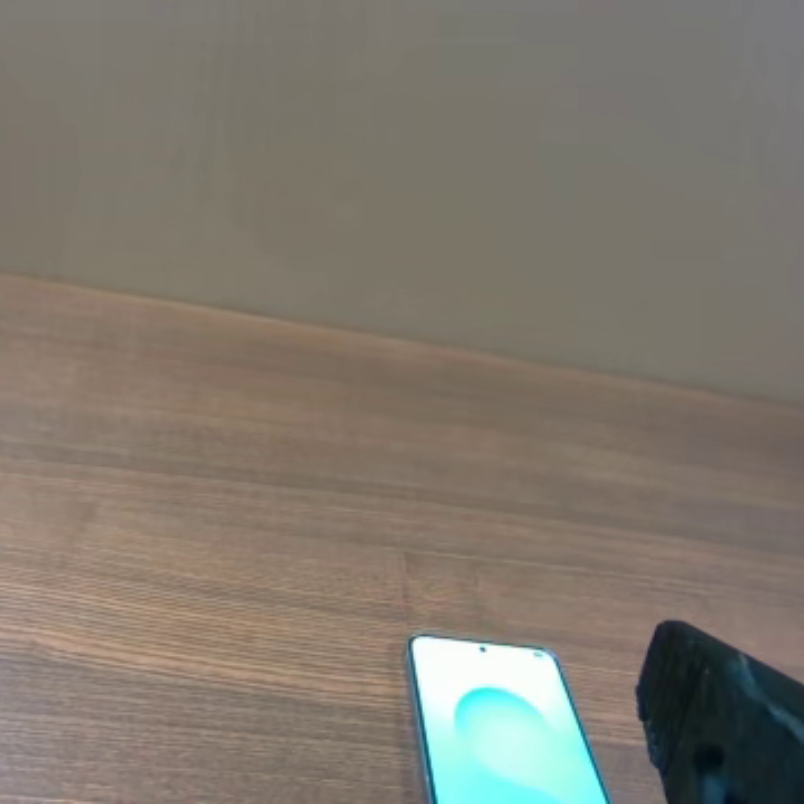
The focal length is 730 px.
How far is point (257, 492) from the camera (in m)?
0.406
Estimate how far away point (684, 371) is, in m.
0.650
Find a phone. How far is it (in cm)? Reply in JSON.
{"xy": [508, 755], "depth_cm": 27.8}
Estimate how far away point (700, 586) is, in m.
0.401
